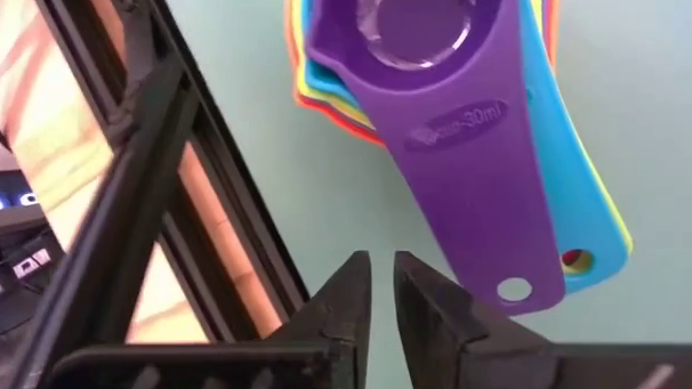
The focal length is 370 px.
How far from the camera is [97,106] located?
0.226 metres

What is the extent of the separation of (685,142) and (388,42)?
0.413 feet

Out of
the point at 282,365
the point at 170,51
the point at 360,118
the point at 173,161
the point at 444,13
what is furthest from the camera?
the point at 170,51

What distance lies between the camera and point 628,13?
140 mm

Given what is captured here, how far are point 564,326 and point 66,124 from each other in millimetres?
333

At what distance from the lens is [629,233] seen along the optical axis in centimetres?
15.4

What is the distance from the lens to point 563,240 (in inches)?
4.43

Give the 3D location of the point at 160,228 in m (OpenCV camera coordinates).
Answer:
(-0.073, 0.014, 0.146)

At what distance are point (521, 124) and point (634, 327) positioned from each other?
0.128 meters

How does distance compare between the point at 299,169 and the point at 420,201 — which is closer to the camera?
the point at 420,201

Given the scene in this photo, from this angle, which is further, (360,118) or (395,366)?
(395,366)

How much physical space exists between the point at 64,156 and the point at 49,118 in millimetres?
29

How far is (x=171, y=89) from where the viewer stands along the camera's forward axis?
0.184 m

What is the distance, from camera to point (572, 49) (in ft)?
0.487

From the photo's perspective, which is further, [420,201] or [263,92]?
[263,92]

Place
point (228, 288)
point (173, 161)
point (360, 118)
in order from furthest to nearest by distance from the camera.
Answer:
1. point (228, 288)
2. point (173, 161)
3. point (360, 118)

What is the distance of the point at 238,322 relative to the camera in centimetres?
23.4

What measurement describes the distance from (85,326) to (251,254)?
10.4 centimetres

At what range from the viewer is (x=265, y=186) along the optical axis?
0.685 feet

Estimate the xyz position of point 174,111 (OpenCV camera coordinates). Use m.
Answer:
(-0.084, -0.041, 0.182)

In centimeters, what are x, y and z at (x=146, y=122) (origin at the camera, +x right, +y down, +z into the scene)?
(-8.7, -3.1, 16.2)

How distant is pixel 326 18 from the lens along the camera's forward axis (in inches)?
4.45
